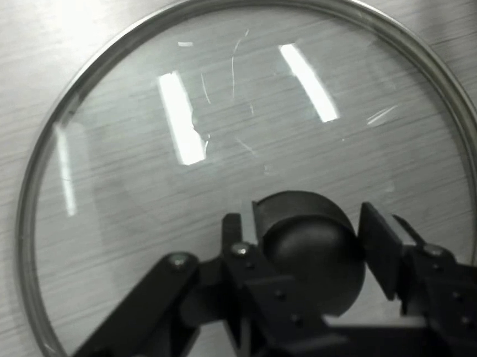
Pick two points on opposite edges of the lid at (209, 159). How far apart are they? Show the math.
Real size ≈ 23.0 cm
Edge pixels: (18, 209), (466, 94)
Size in pixels = √((466 − 18)² + (209 − 94)²) = 463 px
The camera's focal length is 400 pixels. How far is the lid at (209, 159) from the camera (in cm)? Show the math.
Depth = focal length × real size ÷ size in pixels = 400 × 23.0 ÷ 463 = 19.9 cm
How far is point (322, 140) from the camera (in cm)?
20.6
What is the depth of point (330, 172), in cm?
20.8
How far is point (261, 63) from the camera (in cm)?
19.7
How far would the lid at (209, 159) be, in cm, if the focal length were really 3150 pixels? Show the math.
Depth = focal length × real size ÷ size in pixels = 3150 × 23.0 ÷ 463 = 156.5 cm
